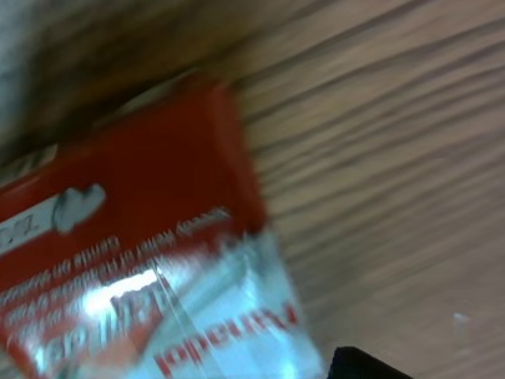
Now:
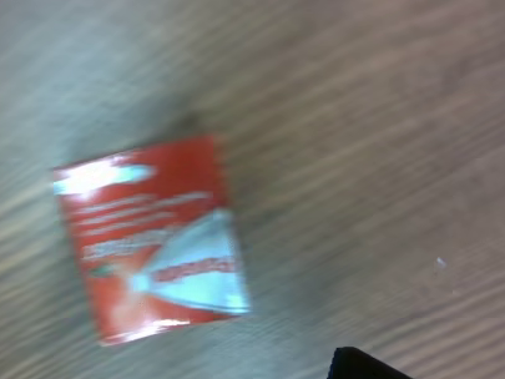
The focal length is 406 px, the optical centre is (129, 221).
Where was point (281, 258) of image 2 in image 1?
hidden
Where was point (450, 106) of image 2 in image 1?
out of view
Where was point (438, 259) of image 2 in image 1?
[455, 315]
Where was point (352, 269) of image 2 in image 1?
[347, 330]
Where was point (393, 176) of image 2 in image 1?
[433, 208]
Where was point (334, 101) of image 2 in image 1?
[378, 85]
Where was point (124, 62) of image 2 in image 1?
out of view
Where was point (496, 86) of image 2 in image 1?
out of view
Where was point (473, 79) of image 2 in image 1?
out of view
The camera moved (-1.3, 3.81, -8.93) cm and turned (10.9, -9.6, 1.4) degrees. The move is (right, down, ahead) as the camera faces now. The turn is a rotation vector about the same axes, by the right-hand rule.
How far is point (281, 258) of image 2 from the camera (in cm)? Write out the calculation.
In image 1: hidden, so can't triangulate
Estimated depth ≈ 21.1 cm
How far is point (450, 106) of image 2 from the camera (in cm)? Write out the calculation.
In image 1: out of view, so can't triangulate
Estimated depth ≈ 18.9 cm
